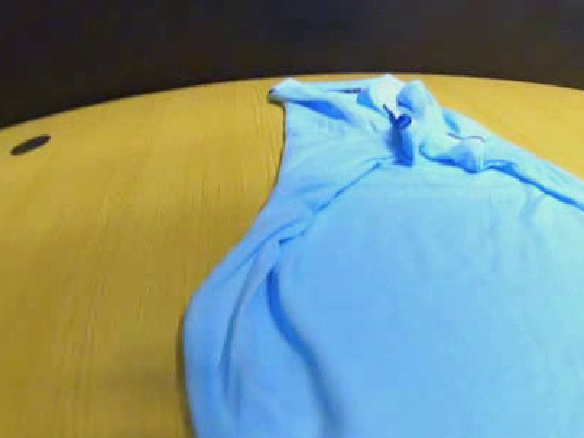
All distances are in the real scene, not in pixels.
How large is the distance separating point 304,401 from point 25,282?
20.7 cm

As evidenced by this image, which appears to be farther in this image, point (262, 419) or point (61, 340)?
point (61, 340)

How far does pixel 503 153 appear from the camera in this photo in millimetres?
364

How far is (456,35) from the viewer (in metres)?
0.601

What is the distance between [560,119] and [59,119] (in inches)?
25.78

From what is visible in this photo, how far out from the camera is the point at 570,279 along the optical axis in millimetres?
237

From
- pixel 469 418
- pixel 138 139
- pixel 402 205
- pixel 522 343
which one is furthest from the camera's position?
pixel 138 139

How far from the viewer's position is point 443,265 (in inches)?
9.93

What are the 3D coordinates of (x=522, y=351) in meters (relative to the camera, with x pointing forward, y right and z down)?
(0.193, 0.111, 0.066)

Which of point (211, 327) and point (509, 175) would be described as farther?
point (509, 175)

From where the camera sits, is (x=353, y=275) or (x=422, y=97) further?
(x=422, y=97)

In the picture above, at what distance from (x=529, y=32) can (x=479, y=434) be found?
686 millimetres

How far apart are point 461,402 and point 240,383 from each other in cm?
9.7

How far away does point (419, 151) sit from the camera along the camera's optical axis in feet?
1.223

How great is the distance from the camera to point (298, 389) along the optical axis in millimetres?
183

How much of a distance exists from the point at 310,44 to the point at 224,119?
214mm

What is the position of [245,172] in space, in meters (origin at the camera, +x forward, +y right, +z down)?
(0.373, -0.037, -0.044)

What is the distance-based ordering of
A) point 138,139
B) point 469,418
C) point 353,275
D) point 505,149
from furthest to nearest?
point 138,139 > point 505,149 > point 353,275 > point 469,418

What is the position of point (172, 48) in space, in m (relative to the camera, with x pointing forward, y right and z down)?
(0.574, -0.154, -0.270)

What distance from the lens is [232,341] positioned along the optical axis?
206 mm

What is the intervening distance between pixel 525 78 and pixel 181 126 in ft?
1.786

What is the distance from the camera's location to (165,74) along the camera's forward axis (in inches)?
23.81

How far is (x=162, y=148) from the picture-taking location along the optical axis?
43.6 cm
